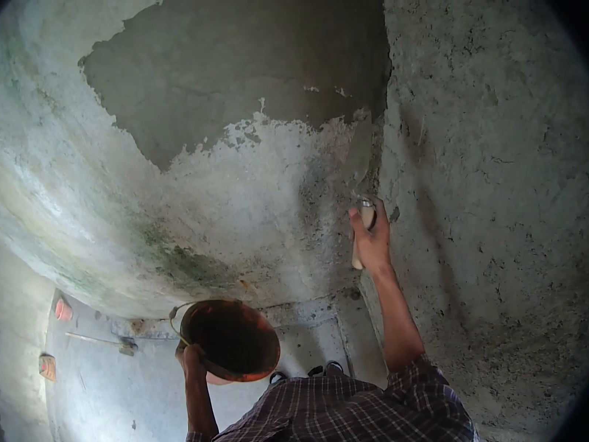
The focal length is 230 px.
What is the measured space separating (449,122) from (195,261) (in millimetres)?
899

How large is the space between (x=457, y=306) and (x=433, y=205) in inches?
8.88

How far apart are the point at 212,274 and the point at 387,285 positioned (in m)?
0.786

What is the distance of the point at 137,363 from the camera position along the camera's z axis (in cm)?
121.1

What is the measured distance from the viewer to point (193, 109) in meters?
0.395

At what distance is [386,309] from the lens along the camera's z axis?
36.5cm

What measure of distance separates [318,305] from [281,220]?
2.635 feet

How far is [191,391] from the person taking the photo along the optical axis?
13.72 inches

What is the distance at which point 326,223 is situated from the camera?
78.3 centimetres

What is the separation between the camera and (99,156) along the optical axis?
400mm

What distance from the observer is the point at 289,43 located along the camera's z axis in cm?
32.9

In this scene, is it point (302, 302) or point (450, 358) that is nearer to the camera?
point (450, 358)

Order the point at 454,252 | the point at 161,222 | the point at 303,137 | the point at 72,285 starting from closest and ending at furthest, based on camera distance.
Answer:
the point at 454,252, the point at 303,137, the point at 161,222, the point at 72,285

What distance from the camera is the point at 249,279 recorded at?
3.321ft

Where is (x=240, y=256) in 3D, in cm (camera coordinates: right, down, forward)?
(-20.2, 13.3, 83.9)

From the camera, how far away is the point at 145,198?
54.3cm

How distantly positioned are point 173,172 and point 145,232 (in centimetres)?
30.2

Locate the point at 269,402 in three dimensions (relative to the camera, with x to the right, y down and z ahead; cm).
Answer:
(-3.9, 34.8, 33.3)

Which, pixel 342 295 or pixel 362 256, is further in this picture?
pixel 342 295

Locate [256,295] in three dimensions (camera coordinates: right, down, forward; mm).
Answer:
(-205, 405, 1180)

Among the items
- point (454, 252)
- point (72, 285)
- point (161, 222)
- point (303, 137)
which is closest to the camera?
point (454, 252)

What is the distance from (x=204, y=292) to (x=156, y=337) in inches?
30.82

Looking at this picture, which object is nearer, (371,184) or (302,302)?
(371,184)
